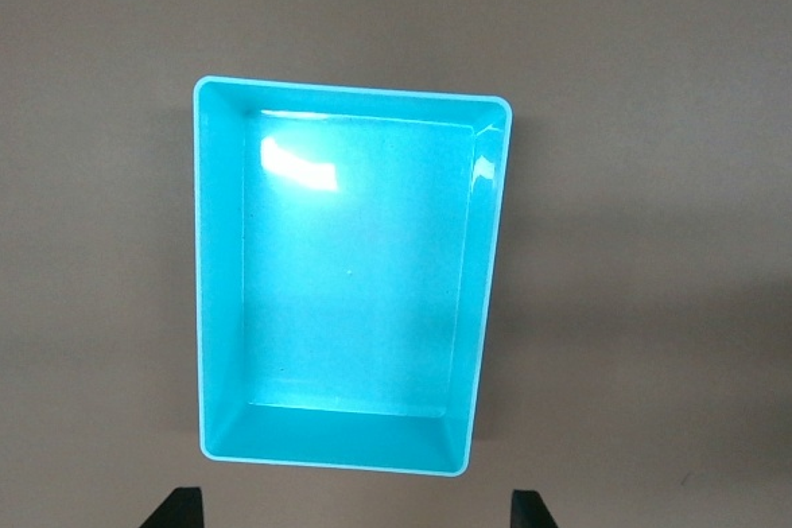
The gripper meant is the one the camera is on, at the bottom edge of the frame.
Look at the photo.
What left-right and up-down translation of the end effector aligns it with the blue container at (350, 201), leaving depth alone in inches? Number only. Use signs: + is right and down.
(-1.1, -5.9)

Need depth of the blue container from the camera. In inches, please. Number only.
20.0

